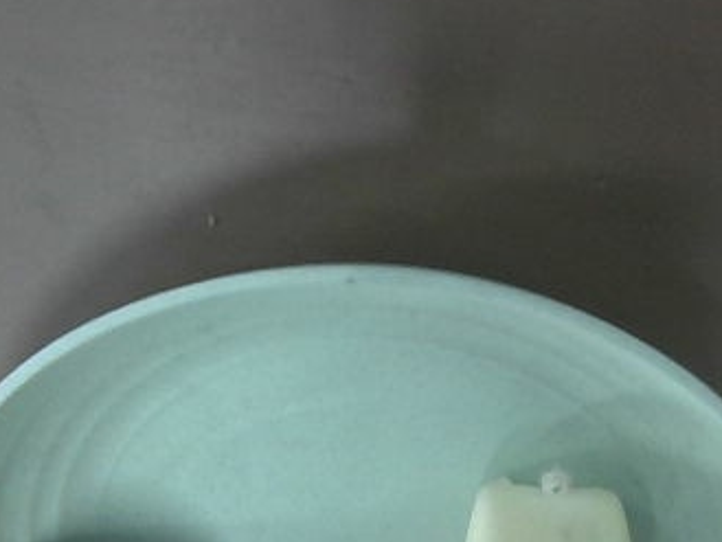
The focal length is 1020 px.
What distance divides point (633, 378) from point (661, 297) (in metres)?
0.02

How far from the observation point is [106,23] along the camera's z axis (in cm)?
18.6

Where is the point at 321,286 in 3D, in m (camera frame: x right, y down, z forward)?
(-0.007, 0.003, 0.183)

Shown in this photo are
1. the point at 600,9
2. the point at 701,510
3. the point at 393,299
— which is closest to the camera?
the point at 600,9

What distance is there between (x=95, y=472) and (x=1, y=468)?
2.1cm

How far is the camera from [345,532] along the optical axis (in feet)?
0.78

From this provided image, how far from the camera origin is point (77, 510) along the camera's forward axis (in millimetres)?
238

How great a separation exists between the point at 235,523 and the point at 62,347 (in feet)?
0.23

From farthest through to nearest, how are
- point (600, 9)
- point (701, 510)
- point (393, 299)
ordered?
1. point (701, 510)
2. point (393, 299)
3. point (600, 9)

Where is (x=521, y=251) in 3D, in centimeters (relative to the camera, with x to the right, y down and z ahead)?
(3.2, -0.4, 20.0)

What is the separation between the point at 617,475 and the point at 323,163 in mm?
96

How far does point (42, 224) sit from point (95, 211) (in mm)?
11

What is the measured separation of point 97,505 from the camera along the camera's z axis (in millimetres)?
238

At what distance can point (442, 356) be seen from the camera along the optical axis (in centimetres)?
21.0

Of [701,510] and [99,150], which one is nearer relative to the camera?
[99,150]

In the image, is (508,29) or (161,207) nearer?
(508,29)

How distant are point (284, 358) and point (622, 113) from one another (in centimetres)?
8.5

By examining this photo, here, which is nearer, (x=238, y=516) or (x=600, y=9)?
(x=600, y=9)

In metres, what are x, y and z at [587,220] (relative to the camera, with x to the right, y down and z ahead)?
(0.044, -0.010, 0.195)

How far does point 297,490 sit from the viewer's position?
232 mm

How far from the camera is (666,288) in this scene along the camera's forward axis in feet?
0.66

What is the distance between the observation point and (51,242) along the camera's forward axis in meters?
0.21

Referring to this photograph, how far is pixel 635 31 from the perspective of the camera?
177mm
